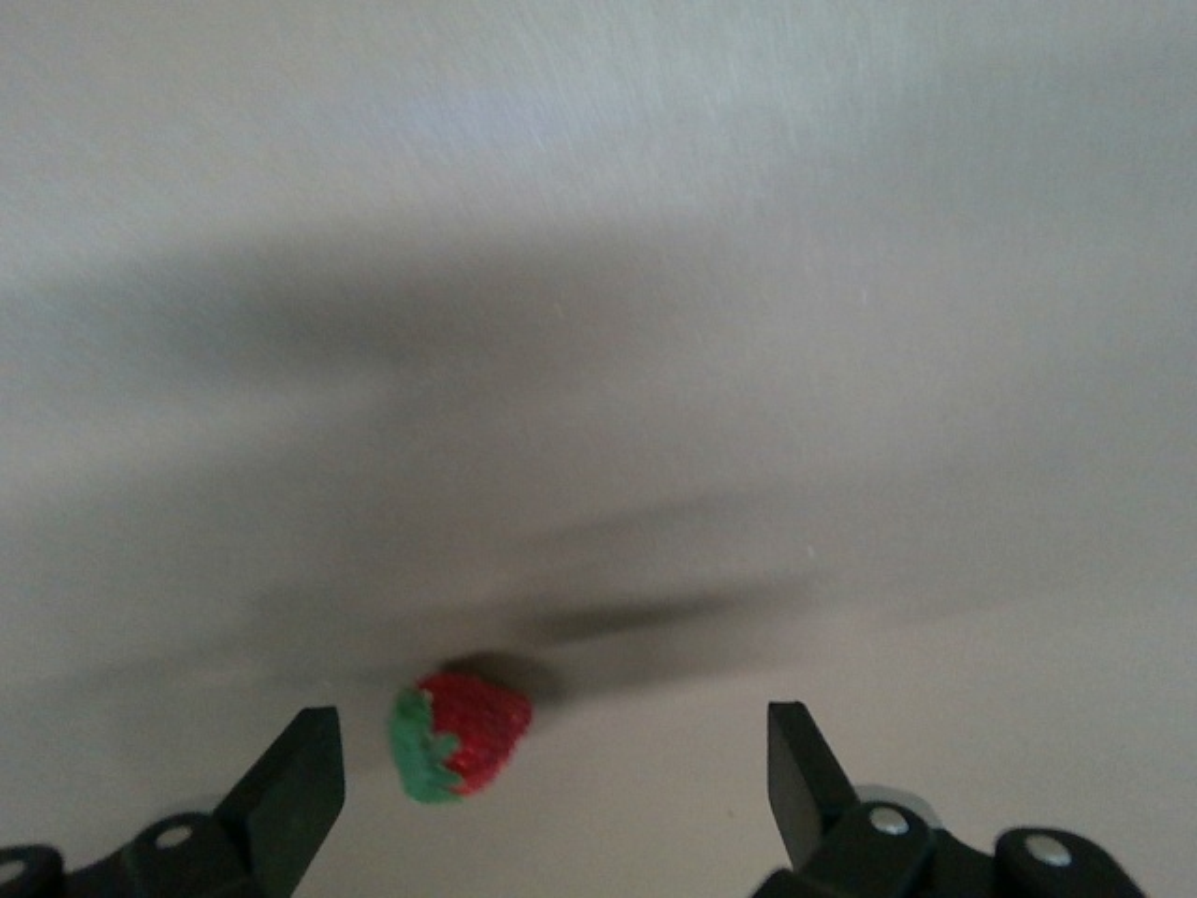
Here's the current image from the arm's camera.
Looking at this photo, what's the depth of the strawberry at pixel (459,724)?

I'd say 18.0 cm.

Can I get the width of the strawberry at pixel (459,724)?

The strawberry at pixel (459,724): about 3.1 cm.

